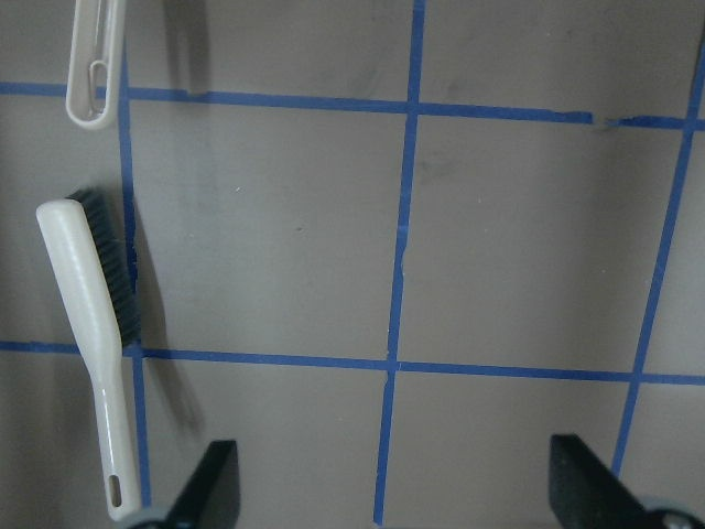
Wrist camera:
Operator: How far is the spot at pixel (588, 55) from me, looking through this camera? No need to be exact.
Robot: Around 42 centimetres
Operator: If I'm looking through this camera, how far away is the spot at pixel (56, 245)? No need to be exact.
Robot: Around 40 centimetres
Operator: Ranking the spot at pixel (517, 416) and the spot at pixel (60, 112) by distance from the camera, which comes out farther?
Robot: The spot at pixel (517, 416)
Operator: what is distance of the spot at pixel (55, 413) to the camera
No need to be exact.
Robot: Around 51 centimetres
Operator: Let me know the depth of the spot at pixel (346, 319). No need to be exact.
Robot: Around 48 centimetres
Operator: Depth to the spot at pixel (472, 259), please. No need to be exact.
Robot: Around 46 centimetres
